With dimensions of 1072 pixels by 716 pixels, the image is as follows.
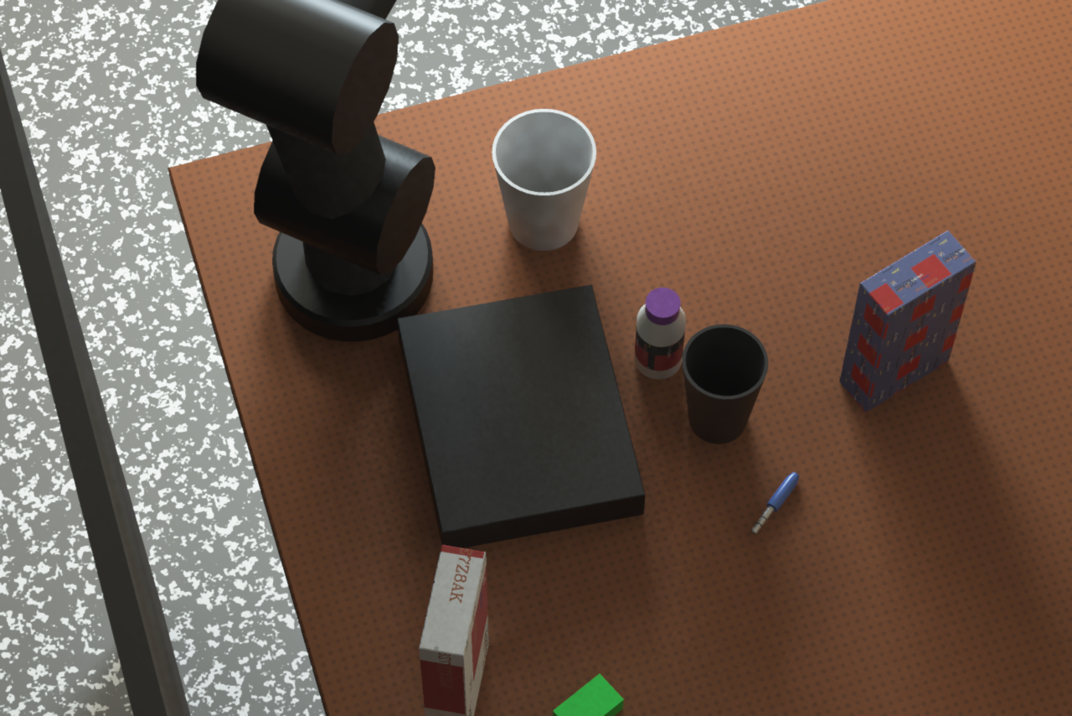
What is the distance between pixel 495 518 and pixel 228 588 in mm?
1084

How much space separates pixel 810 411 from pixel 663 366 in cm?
13.5

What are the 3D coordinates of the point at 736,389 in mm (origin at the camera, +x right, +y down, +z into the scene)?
(175, 27, 2319)

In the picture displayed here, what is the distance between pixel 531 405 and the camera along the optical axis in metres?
2.289

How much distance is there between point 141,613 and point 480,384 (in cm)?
61.4

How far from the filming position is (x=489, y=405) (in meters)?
2.288

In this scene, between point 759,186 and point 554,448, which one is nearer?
point 554,448

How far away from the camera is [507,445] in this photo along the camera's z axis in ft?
7.445

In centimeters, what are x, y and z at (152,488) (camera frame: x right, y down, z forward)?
(-48.0, 16.3, 332.0)

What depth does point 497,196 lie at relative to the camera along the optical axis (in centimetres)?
244.1

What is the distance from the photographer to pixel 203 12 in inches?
145.11

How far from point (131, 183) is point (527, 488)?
1.443 meters

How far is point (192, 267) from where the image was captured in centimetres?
348.0

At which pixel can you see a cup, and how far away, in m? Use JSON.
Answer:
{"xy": [543, 167], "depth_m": 2.411}

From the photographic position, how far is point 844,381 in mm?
2333

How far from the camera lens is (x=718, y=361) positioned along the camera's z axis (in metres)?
2.296

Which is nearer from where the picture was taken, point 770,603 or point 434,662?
point 434,662

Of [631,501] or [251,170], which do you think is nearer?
[631,501]
